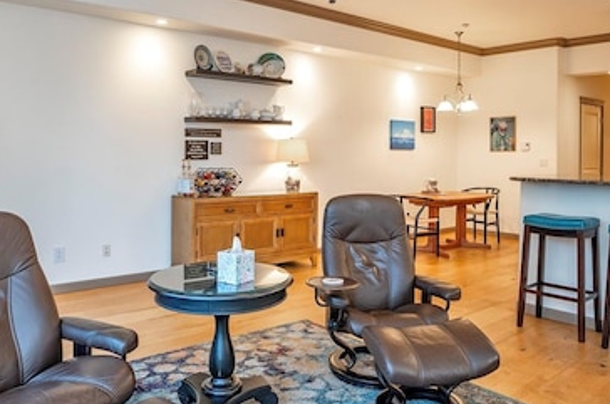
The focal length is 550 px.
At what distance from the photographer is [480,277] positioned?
18.3 feet

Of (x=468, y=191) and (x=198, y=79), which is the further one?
(x=468, y=191)

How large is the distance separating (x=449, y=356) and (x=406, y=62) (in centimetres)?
546

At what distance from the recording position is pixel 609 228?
3786mm

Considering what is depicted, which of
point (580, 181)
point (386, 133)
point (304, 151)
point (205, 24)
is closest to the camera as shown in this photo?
point (580, 181)

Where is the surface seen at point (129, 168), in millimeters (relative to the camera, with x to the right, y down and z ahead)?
(-1649, -327, 5163)

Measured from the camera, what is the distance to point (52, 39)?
463 centimetres

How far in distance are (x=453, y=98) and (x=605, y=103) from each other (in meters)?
2.53

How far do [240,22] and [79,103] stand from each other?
1.70 metres

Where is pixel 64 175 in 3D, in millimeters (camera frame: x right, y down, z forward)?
(-2099, -245, 4795)

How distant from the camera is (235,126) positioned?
231 inches

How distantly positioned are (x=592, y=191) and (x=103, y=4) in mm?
4130

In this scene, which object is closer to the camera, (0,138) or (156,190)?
(0,138)

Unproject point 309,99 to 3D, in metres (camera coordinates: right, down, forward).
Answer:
(0.05, -1.25, 6.57)

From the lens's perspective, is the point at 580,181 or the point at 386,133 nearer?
the point at 580,181

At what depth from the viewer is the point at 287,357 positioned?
3405 millimetres

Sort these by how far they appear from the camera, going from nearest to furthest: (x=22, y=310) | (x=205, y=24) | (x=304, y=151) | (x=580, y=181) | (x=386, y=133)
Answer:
(x=22, y=310), (x=580, y=181), (x=205, y=24), (x=304, y=151), (x=386, y=133)

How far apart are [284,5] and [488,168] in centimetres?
441

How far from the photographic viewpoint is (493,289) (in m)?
5.11

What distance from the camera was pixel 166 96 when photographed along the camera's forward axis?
531 centimetres

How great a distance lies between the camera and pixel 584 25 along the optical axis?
262 inches

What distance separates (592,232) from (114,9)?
4.12 metres

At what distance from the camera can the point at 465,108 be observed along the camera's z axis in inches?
276
